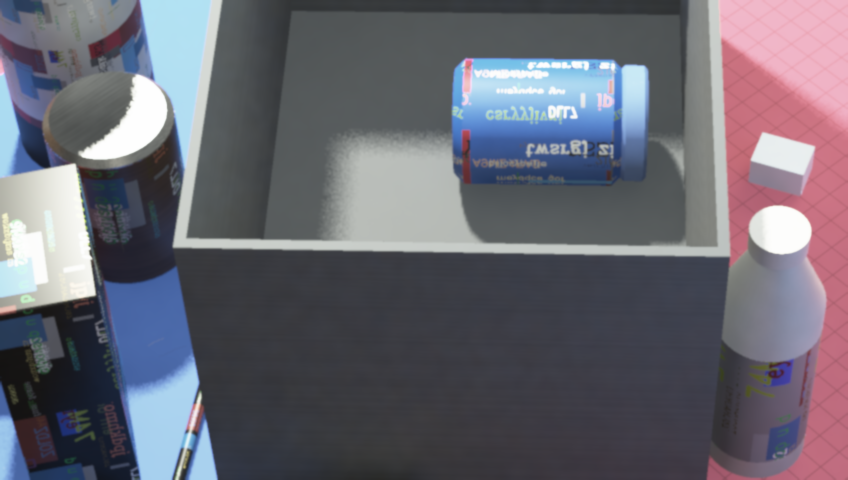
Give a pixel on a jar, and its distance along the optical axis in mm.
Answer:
[549,122], 1328 mm

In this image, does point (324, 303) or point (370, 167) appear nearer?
point (324, 303)

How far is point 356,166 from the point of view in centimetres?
139.8

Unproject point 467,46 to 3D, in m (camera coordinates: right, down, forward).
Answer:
(0.028, -0.123, 1.459)

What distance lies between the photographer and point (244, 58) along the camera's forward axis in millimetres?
1271

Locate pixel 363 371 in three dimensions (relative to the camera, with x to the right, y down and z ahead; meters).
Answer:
(-0.030, 0.066, 1.149)

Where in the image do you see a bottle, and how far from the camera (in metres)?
[768, 348], 1.160 metres

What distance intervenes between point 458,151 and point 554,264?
274 mm

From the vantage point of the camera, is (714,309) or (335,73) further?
(335,73)

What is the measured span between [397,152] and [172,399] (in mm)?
219

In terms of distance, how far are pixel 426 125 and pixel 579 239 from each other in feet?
0.43

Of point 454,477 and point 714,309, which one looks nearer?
point 714,309

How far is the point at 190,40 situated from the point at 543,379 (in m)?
0.44

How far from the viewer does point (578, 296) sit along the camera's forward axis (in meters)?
1.09

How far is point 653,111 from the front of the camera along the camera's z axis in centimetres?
141.8

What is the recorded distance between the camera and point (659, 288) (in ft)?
3.56

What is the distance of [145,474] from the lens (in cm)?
126.5

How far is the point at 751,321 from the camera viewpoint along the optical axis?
1.15m

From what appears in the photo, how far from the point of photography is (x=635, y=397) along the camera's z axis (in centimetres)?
115.5
